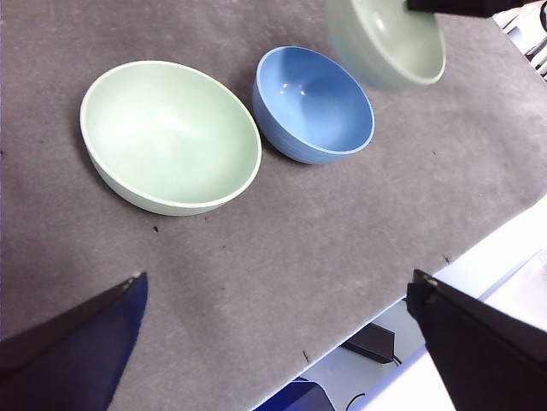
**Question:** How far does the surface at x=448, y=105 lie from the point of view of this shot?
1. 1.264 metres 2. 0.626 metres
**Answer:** 2. 0.626 metres

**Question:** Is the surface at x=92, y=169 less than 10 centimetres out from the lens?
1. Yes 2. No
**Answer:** 2. No

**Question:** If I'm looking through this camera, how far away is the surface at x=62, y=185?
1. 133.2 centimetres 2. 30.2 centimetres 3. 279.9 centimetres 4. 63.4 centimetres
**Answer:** 2. 30.2 centimetres

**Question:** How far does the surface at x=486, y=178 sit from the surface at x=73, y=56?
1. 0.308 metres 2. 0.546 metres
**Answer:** 2. 0.546 metres

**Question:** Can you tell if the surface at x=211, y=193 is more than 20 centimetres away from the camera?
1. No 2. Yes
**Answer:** 2. Yes

